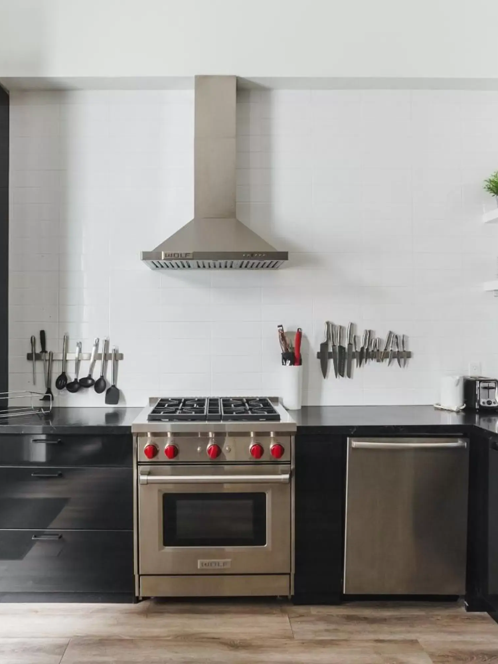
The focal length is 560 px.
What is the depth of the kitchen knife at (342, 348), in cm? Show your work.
Edges: (342, 325), (342, 377)
Real span across the view ≈ 29.7 cm
Apparent span = 377 - 325 = 52 px
Depth = focal length * real span / apparent span = 560 * 29.7 / 52 = 319.8 cm
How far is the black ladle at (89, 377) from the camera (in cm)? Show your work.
Edges: (95, 338), (90, 388)
Real span across the view ≈ 28.5 cm
Apparent span = sqrt((95 - 90)^2 + (388 - 338)^2) = 50 px
Depth = focal length * real span / apparent span = 560 * 28.5 / 50 = 319.2 cm
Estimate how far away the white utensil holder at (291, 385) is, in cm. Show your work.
Edges: (292, 365), (290, 410)
Real span across the view ≈ 25.2 cm
Apparent span = sqrt((292 - 290)^2 + (410 - 365)^2) = 45 px
Depth = focal length * real span / apparent span = 560 * 25.2 / 45 = 313.6 cm
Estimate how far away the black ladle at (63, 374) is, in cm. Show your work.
Edges: (68, 335), (57, 390)
Real span across the view ≈ 31.5 cm
Apparent span = sqrt((68 - 57)^2 + (390 - 335)^2) = 56 px
Depth = focal length * real span / apparent span = 560 * 31.5 / 56 = 315.0 cm
